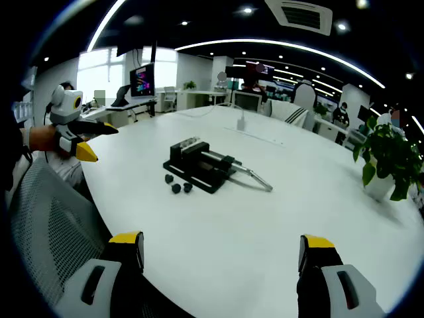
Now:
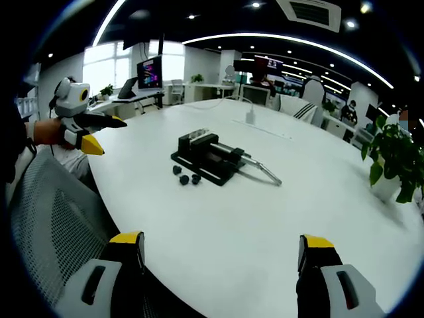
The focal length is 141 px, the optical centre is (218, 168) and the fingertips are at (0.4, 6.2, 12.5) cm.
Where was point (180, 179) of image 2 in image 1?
[173, 188]
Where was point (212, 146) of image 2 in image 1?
[203, 155]
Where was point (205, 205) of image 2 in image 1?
[197, 212]
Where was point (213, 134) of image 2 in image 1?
[204, 143]
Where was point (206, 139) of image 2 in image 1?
[197, 147]
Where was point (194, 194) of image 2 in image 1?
[186, 201]
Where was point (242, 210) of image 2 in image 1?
[234, 216]
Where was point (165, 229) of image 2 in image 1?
[159, 235]
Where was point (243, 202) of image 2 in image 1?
[235, 208]
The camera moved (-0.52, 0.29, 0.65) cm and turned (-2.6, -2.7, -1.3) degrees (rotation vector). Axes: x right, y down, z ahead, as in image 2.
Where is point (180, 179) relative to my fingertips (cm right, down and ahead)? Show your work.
Match in image 1: (173, 188)
Lens distortion: small
With the camera's turn undone = (173, 188) rotated by (2.6, 2.7, 1.3) degrees = (180, 180)
Parallax in y = 180 − 179 = 1 px, too small to triangulate
Depth by eye ≈ 24.9 cm
Right of the camera ≈ -6.9 cm
Down from the camera ≈ 2.1 cm
From the fingertips = (right, down, depth) − fingertips = (-6.9, 2.1, 24.9) − (0.4, 6.2, 12.5) = (-7.3, -4.1, 12.4) cm
If I closed now, would that point be between the fingertips? no
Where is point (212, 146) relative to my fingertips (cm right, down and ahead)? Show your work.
Match in image 1: (203, 155)
Lens distortion: small
With the camera's turn undone = (203, 155) rotated by (2.6, 2.7, 1.3) degrees = (210, 148)
Parallax in x = 210 − 212 = -2 px, too small to triangulate
Depth by eye ≈ 31.2 cm
Right of the camera = (x − centre x) × depth / focal length = (212 − 218) × 31.2 / 141 = -1.3 cm
Down from the camera = (y − centre y) × depth / focal length = (146 − 168) × 31.2 / 141 = -4.9 cm
From the fingertips = (right, down, depth) − fingertips = (-1.3, -4.9, 31.2) − (0.4, 6.2, 12.5) = (-1.7, -11.1, 18.7) cm
If I closed now, would that point be between the fingertips? no
